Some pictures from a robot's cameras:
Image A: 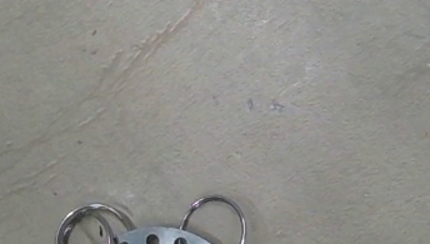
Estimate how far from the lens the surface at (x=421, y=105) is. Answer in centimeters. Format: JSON {"estimate_cm": 15.4}
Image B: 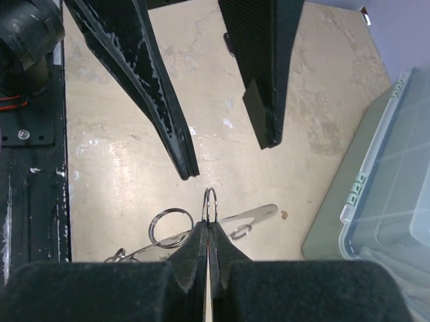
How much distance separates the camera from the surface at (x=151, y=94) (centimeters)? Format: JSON {"estimate_cm": 9.5}
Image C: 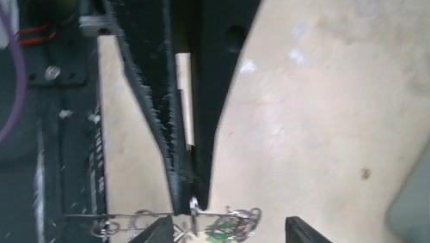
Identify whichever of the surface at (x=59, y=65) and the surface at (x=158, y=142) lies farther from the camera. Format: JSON {"estimate": "surface at (x=59, y=65)"}
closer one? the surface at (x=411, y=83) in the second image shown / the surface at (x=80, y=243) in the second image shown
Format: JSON {"estimate": "surface at (x=80, y=243) in the second image shown"}
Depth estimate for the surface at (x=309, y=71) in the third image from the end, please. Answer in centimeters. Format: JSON {"estimate_cm": 16.4}
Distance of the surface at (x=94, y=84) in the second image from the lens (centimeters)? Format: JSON {"estimate_cm": 44.2}
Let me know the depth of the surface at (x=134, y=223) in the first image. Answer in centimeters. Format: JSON {"estimate_cm": 17.6}
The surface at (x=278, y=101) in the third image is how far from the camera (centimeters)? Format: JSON {"estimate_cm": 47.3}
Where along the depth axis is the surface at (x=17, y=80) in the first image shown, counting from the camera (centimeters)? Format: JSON {"estimate_cm": 19.2}
